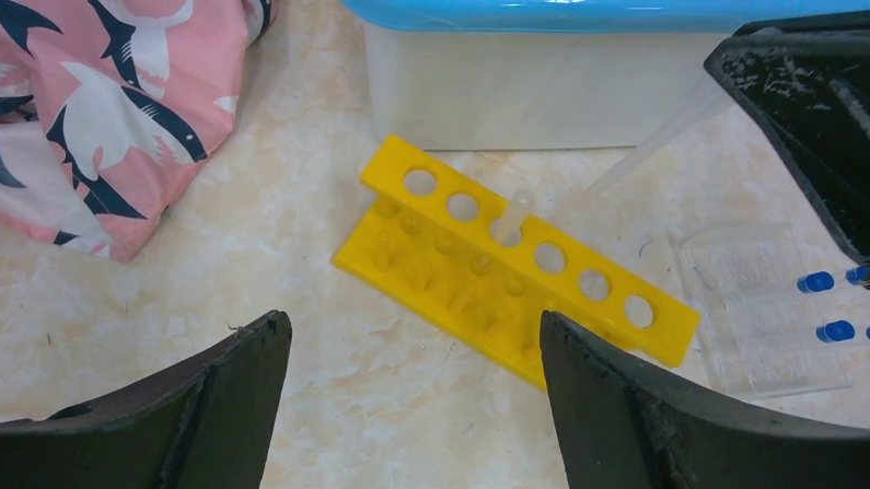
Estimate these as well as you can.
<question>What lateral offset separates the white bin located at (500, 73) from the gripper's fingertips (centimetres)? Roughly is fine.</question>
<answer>6 to the right</answer>
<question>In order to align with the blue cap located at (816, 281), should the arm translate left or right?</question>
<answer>right</answer>
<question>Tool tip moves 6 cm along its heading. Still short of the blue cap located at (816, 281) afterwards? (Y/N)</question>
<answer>Y.</answer>
